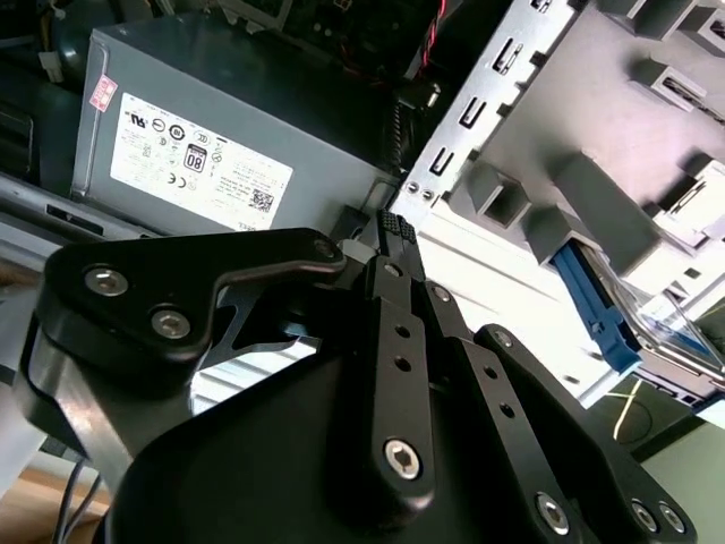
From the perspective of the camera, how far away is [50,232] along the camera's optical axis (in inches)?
8.50

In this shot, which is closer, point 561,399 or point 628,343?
point 561,399

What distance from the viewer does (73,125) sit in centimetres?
29.8

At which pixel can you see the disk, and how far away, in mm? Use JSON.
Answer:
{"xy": [671, 340], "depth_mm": 278}

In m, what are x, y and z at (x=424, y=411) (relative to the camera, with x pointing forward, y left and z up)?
(0.075, -0.011, -0.024)

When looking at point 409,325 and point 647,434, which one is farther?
point 647,434

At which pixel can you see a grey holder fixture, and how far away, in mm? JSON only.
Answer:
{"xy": [590, 193], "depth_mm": 305}

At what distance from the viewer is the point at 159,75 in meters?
0.18

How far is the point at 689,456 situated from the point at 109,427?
2133 millimetres

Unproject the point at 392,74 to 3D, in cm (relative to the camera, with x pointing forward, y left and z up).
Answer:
(30.4, -2.1, 13.3)

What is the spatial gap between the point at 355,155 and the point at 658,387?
23.1 centimetres

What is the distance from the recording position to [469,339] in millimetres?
114

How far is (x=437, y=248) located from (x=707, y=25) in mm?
234

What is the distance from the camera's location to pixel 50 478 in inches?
25.62

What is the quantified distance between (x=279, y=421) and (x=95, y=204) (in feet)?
0.64

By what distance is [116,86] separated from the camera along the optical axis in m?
0.18

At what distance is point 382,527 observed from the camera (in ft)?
0.20

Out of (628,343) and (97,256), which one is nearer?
(97,256)

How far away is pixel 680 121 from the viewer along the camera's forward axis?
32.4 cm
